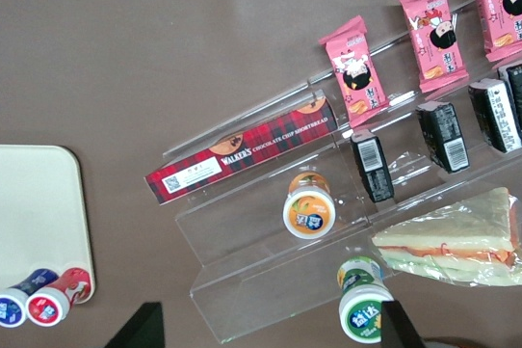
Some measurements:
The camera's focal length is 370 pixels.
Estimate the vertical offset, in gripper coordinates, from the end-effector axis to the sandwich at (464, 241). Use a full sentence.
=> The up/down move of the end effector in its own frame that lines it up with the sandwich at (464, 241) is 2.6 cm down.
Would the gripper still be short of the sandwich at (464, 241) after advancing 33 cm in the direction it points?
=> No
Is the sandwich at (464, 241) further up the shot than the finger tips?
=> Yes.
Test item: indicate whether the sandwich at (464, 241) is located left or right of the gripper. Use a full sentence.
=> To reach the sandwich at (464, 241), the hand has to go right.
